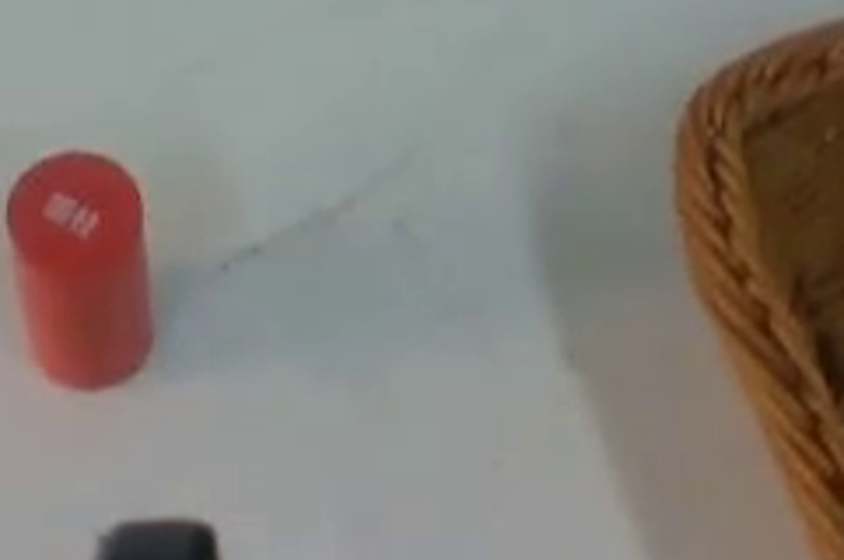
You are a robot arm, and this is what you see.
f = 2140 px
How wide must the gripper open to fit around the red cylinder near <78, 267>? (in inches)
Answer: 1.1
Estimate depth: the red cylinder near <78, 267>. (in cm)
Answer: 45.3
